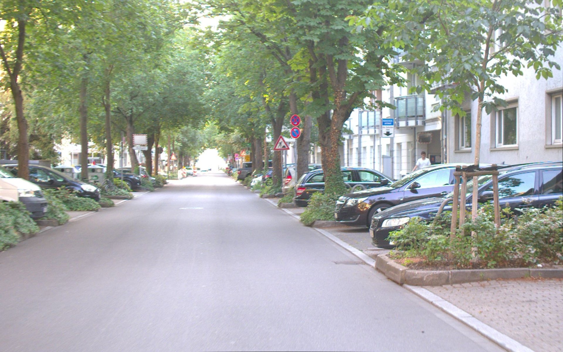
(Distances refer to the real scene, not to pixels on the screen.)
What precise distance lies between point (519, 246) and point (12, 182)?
14.3 m

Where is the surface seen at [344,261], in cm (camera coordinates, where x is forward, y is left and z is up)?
(1672, -108, -147)

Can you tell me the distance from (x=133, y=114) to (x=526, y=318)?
56620mm

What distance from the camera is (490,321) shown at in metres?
10.2

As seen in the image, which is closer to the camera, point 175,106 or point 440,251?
point 440,251

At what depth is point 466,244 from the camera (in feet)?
43.1

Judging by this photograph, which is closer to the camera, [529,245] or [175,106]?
[529,245]

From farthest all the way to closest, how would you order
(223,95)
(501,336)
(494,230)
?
1. (223,95)
2. (494,230)
3. (501,336)

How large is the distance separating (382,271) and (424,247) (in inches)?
82.3

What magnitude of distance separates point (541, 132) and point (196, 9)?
12.5 meters

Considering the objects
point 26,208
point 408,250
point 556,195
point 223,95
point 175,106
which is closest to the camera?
point 408,250

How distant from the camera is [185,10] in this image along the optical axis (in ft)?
123

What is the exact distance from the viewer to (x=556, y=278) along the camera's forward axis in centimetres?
1272

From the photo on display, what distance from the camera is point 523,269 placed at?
13039 mm

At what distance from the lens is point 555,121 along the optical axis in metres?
27.6

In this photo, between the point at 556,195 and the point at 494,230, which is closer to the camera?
the point at 494,230

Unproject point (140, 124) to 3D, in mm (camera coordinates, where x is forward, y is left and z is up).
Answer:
(65852, 9137, 3137)

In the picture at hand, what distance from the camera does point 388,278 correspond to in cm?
1438

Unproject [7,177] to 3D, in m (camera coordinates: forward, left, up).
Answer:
(23.99, 6.49, -0.13)

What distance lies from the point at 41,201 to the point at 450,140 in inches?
785

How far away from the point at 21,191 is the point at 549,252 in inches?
560

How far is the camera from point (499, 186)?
14.0 metres

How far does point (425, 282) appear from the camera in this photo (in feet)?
41.9
